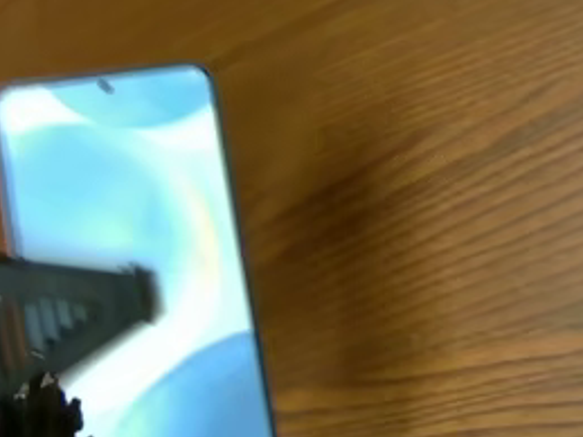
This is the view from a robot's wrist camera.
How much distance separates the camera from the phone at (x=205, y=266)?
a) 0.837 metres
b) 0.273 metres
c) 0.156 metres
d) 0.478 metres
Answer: b) 0.273 metres
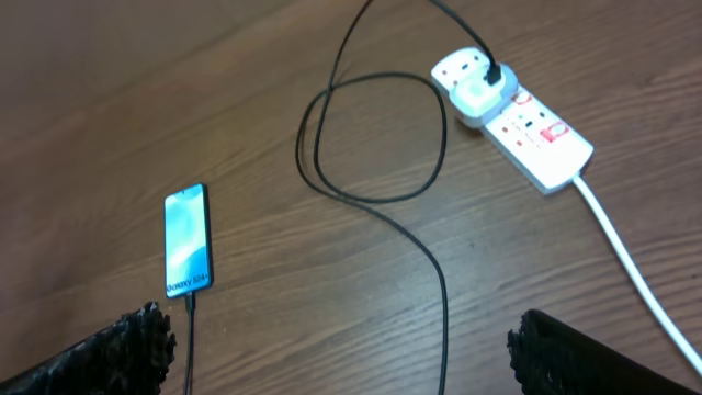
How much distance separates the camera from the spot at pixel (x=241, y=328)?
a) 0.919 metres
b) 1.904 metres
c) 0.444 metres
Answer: c) 0.444 metres
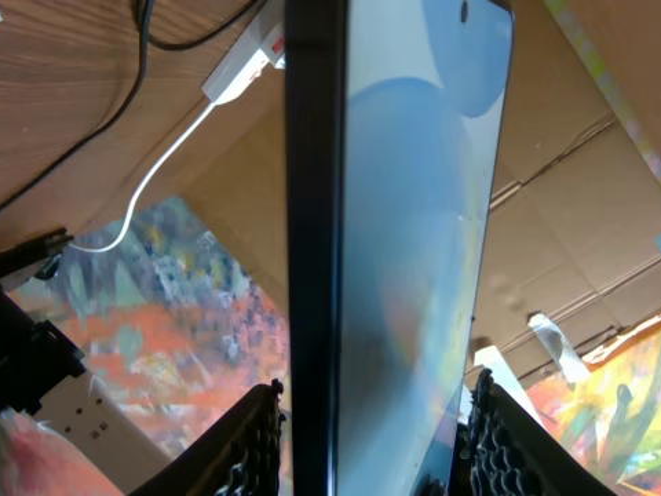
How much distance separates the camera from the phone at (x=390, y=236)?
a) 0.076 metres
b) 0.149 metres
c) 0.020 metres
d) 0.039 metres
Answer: a) 0.076 metres
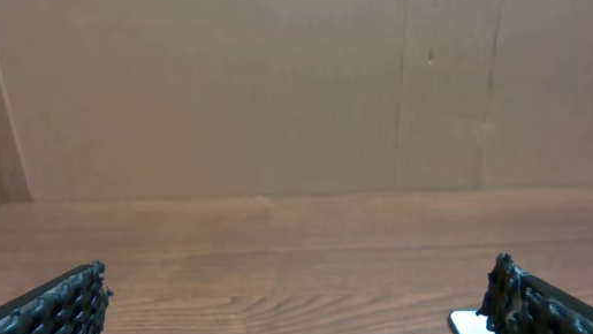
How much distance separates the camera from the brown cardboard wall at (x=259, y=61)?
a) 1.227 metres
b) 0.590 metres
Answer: b) 0.590 metres
